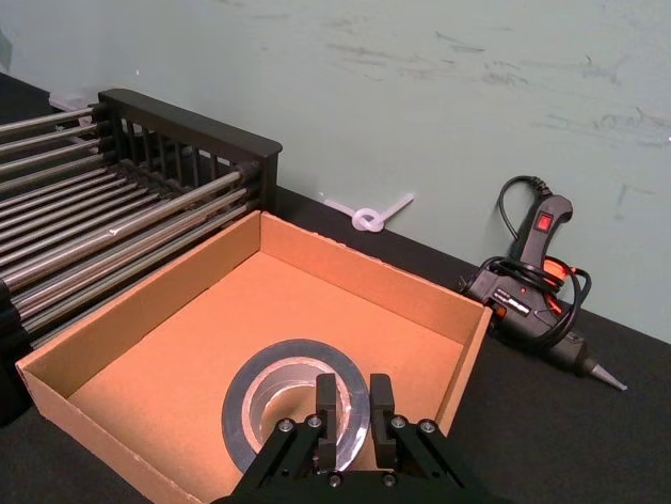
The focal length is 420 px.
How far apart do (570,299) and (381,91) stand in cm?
24.4

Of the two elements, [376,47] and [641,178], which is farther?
[376,47]

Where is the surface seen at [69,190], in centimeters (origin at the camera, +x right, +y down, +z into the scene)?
(-25.2, -5.8, 39.8)

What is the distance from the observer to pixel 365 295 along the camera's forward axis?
1.109 feet

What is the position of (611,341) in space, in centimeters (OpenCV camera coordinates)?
(22.6, 7.3, 33.7)

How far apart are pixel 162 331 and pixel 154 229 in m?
0.070

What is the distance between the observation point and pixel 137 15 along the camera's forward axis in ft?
1.573

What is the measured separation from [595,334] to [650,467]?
114 millimetres

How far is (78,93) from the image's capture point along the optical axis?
1.673ft

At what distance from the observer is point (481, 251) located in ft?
1.291

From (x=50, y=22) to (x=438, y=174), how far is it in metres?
0.567

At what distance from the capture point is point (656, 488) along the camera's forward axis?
238 mm

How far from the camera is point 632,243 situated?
0.323 meters

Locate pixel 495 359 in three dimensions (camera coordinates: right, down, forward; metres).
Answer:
(0.118, 0.079, 0.307)

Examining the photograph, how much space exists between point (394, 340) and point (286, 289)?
0.310ft

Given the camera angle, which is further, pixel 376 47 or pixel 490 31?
pixel 376 47

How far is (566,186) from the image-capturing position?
32.8 centimetres

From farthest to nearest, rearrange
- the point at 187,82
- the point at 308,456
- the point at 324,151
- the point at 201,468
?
the point at 187,82 > the point at 324,151 > the point at 201,468 > the point at 308,456

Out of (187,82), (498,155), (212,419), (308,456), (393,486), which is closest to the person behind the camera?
(393,486)

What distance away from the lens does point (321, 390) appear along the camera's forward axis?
6.49 inches

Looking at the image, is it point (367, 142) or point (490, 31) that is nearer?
point (490, 31)

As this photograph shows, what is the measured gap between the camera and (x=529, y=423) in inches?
10.39

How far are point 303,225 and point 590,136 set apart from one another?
0.836 ft
